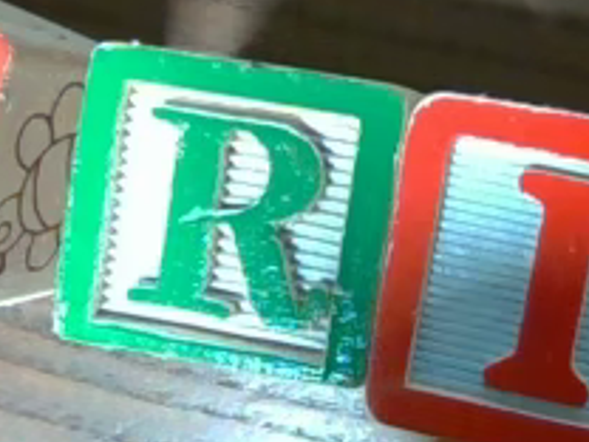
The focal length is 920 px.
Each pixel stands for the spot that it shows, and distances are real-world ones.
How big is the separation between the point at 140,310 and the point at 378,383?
0.076 ft

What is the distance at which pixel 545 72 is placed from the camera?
10.5 cm

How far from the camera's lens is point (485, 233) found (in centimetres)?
7.7

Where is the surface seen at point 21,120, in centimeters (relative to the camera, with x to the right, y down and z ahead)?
(-2.5, -1.0, 9.7)

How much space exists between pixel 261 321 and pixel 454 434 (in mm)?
20

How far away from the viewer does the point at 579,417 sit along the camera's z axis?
2.96 inches

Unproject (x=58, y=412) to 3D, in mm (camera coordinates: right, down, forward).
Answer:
(-29, 24, 127)

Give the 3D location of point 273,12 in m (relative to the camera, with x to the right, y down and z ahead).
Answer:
(-0.002, -0.025, 0.116)

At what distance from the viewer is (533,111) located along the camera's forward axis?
7.5 cm

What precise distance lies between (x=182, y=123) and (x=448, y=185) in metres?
0.025

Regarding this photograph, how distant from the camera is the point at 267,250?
0.277 ft

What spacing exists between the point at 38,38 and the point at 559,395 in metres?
0.062

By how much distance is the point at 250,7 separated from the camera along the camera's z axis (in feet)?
0.383

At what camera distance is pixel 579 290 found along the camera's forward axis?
0.075m

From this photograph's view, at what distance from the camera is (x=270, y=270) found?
8.4 centimetres

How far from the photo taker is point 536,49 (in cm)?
10.5

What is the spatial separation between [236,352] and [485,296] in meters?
0.023

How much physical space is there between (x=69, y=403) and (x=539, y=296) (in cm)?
7.2
